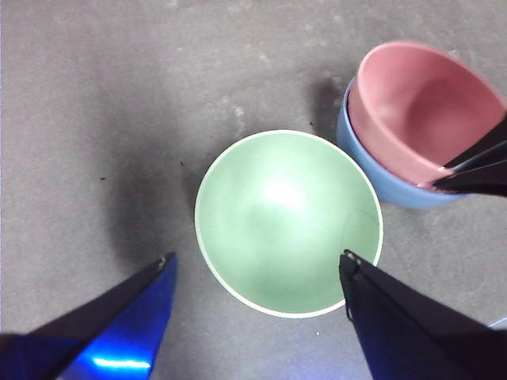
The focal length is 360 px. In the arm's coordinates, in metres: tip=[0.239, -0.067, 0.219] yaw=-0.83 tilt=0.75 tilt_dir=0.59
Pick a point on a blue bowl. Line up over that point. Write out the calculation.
Blue bowl: at (393, 190)
Going straight down, the gripper lands at: (229, 313)
Offset right in the image ≈ 0.134 m
Offset up in the image ≈ 0.095 m
Image right, in the arm's axes = (cos(yaw), sin(yaw)) = (cos(-0.83), sin(-0.83)) = (0.675, -0.738)
Image up, in the arm's axes = (-sin(yaw), cos(yaw)) = (0.738, 0.675)
Move = offset right × image right + offset up × image up = 0.134 × (0.675, -0.738) + 0.095 × (0.738, 0.675) = (0.161, -0.035) m
Goal = tip + move = (0.239, -0.067) + (0.161, -0.035) = (0.400, -0.102) m
Length of the move = √(0.161² + (-0.035)²) = 0.165 m
Already lined up (within 0.02 m)? 0.165 ≥ 0.02, so no
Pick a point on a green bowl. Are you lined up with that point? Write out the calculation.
Green bowl: at (286, 201)
Going straight down, the gripper lands at: (229, 313)
Offset right in the image ≈ 0.053 m
Offset up in the image ≈ 0.103 m
Image right, in the arm's axes = (cos(yaw), sin(yaw)) = (cos(-0.83), sin(-0.83)) = (0.675, -0.738)
Image up, in the arm's axes = (-sin(yaw), cos(yaw)) = (0.738, 0.675)
Move = offset right × image right + offset up × image up = 0.053 × (0.675, -0.738) + 0.103 × (0.738, 0.675) = (0.112, 0.030) m
Goal = tip + move = (0.239, -0.067) + (0.112, 0.030) = (0.351, -0.037) m
Length of the move = √(0.112² + 0.030²) = 0.116 m
Lined up (within 0.02 m)? 0.116 ≥ 0.02, so no
